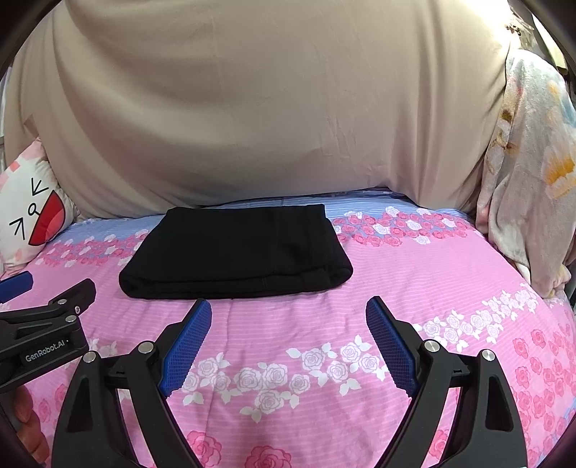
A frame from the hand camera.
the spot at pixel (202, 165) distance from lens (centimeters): 38.7
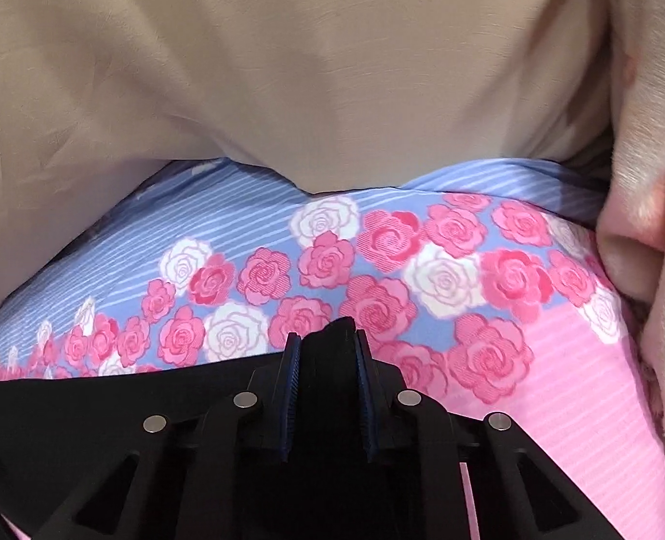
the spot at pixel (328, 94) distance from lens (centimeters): 13.6
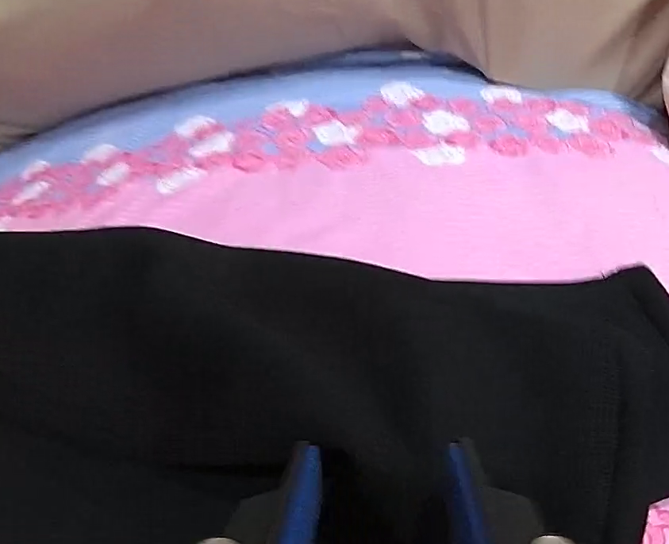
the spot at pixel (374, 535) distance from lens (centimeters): 14.8
